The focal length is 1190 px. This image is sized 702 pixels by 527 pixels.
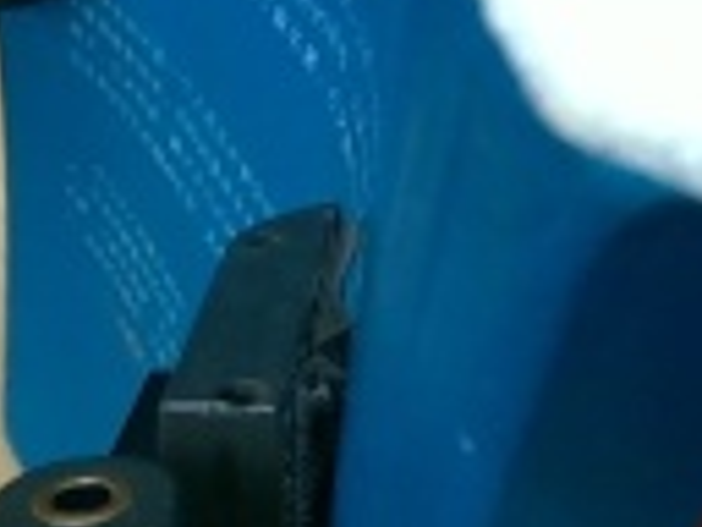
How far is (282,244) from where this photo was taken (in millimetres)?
98

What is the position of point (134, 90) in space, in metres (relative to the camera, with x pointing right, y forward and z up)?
(-0.032, 0.179, 0.026)

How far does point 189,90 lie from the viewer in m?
0.165

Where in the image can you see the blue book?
[562, 310]

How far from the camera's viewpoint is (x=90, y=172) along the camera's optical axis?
203mm

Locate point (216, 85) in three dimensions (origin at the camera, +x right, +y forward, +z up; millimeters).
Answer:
(-17, 158, 24)

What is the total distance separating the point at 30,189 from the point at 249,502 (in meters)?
0.165

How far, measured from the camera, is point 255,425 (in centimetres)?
7.5

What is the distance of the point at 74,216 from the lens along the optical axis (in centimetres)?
21.7

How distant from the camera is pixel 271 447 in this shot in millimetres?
75

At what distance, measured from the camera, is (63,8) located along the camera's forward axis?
0.189 metres

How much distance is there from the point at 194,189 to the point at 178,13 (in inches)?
1.02

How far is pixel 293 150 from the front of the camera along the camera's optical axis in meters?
0.145
